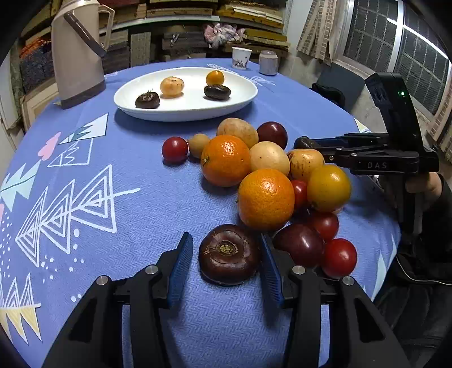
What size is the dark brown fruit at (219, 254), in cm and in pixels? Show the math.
Actual span ≈ 4.0 cm
Edge pixels: (198, 254), (260, 254)
Span in pixels = 260 - 198 = 62 px
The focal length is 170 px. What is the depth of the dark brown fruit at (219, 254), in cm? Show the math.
Depth = focal length × actual span / span in pixels = 170 × 4.0 / 62 = 11.0 cm
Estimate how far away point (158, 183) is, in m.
0.158
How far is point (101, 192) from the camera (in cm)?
14.2
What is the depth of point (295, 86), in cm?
45.8
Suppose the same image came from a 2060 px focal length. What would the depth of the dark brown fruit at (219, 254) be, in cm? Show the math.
Depth = focal length × actual span / span in pixels = 2060 × 4.0 / 62 = 132.9 cm
